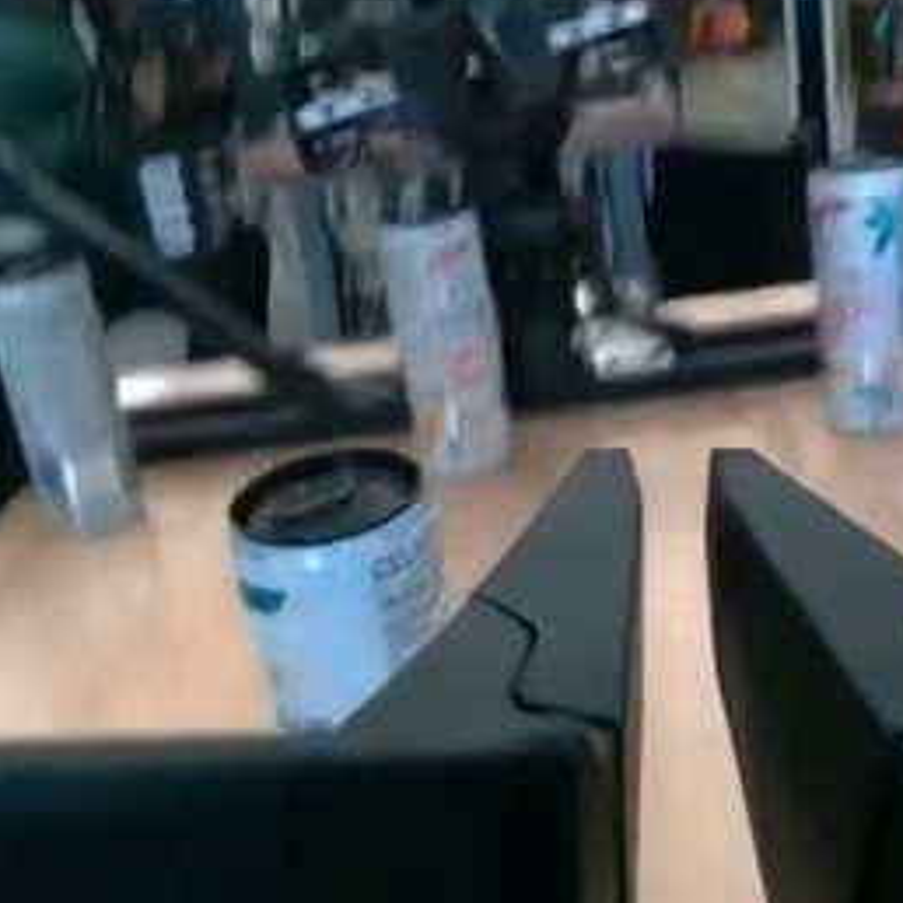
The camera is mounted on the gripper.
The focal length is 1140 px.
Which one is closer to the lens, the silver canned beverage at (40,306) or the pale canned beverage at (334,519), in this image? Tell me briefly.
The pale canned beverage is nearer the lens.
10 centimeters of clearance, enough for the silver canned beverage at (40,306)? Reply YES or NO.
YES
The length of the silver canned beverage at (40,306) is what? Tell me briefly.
About 19.3 centimeters, I think.
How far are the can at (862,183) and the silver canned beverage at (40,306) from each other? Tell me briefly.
My estimate is 44.9 centimeters.
